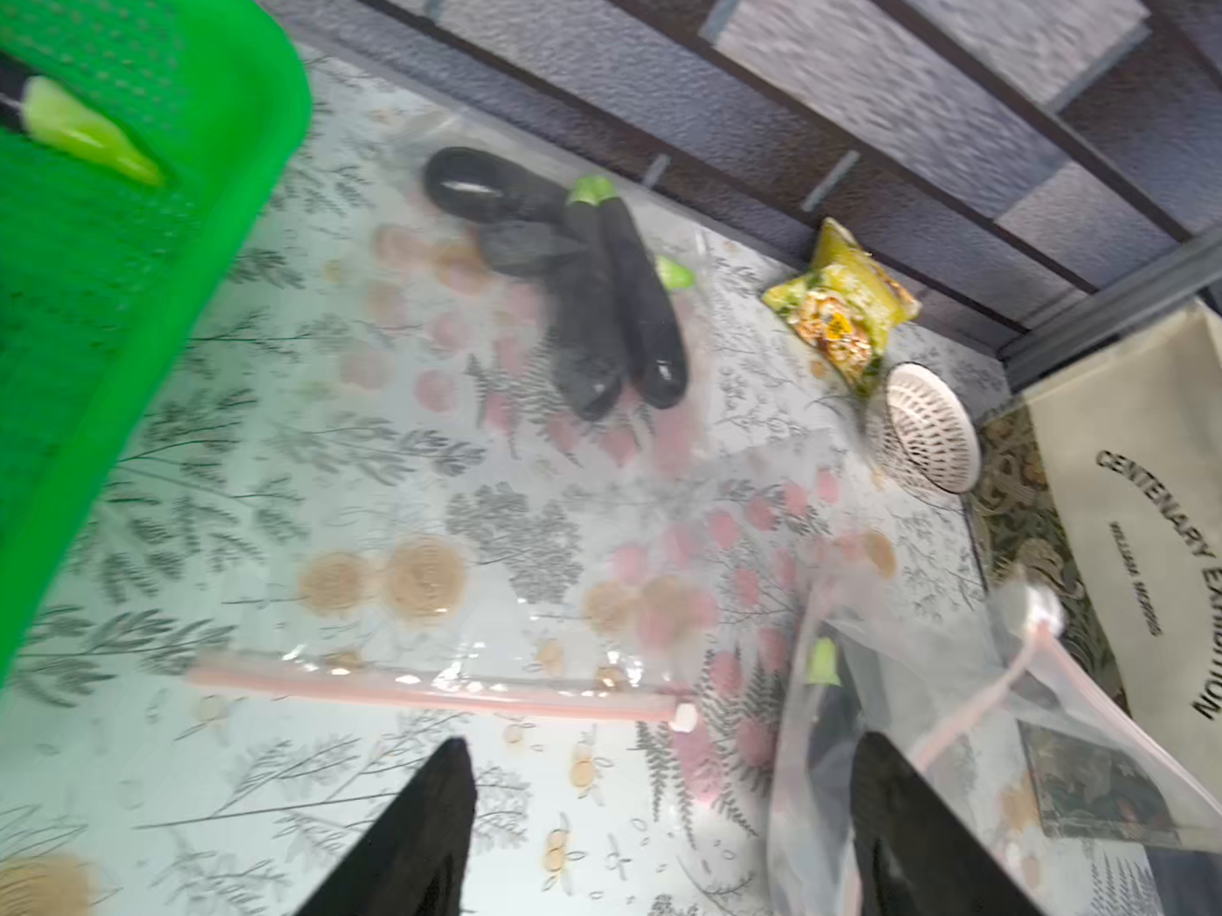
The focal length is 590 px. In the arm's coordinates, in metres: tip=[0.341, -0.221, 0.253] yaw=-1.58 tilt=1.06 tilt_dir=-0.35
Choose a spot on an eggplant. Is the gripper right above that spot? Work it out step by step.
Eggplant: pixel (15, 99)
Spot straight below the gripper: (399, 768)
Gap right in the image ≈ -0.218 m
Gap up in the image ≈ 0.249 m
Image right, in the arm's axes = (cos(yaw), sin(yaw)) = (cos(-1.58), sin(-1.58)) = (-0.009, -1.000)
Image up, in the arm's axes = (-sin(yaw), cos(yaw)) = (1.000, -0.009)
Move = gap right × image right + gap up × image up = -0.218 × (-0.009, -1.000) + 0.249 × (1.000, -0.009) = (0.251, 0.216) m
Goal = tip + move = (0.341, -0.221) + (0.251, 0.216) = (0.592, -0.005) m
Distance to move = √(0.251² + 0.216²) = 0.331 m
Lined up (within 0.02 m)? 0.331 ≥ 0.02, so no
